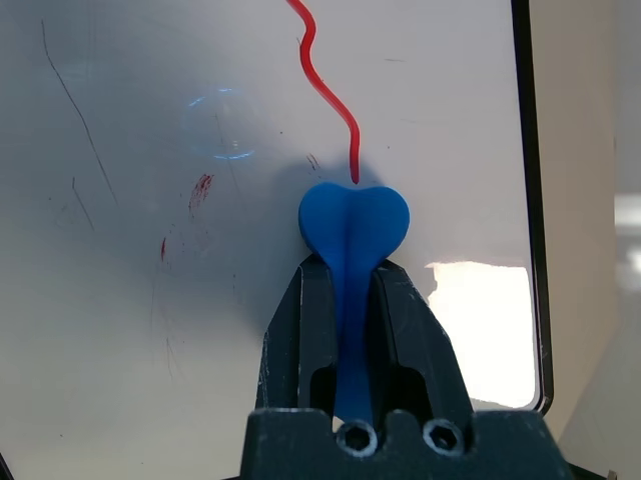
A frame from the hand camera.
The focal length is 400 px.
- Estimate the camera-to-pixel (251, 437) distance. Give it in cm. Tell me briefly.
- About 5.8 cm from the camera.
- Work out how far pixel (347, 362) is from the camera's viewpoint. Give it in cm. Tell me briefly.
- Approximately 11.0 cm.
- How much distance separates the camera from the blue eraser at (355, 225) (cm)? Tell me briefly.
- The blue eraser at (355, 225) sits about 11.2 cm away.
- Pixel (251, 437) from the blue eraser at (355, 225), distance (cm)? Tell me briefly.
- My estimate is 6.7 cm.
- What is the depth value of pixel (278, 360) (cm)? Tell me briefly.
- It's roughly 7.8 cm from the lens.
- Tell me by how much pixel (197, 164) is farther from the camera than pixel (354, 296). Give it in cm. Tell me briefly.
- Approximately 2.1 cm.
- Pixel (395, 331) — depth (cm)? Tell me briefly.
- Looks like 8.5 cm.
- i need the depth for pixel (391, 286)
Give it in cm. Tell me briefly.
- I'd say 9.9 cm.
